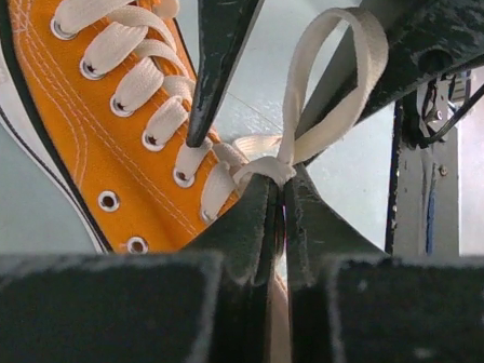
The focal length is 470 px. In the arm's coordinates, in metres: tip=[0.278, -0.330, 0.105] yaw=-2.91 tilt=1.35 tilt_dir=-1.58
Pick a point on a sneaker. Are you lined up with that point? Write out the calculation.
Sneaker: pixel (65, 8)
Going straight down, the gripper lands at: (228, 180)
Offset right in the image: about -0.057 m
Offset up in the image: about 0.055 m
Image right, in the arm's axes = (cos(yaw), sin(yaw)) = (cos(-2.91), sin(-2.91)) = (-0.973, -0.230)
Image up, in the arm's axes = (-sin(yaw), cos(yaw)) = (0.230, -0.973)
Move = offset right * image right + offset up * image up = -0.057 * (-0.973, -0.230) + 0.055 * (0.230, -0.973) = (0.068, -0.040) m
New position = tip + move = (0.278, -0.330) + (0.068, -0.040) = (0.346, -0.370) m
Length of the move = sqrt(0.068^2 + (-0.040)^2) = 0.079 m
Lined up (within 0.02 m)? 0.079 >= 0.02, so no
